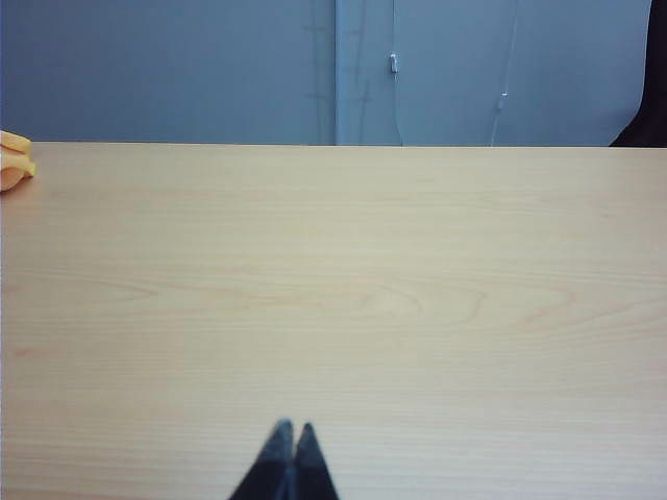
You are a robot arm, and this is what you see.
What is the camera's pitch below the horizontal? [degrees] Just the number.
31
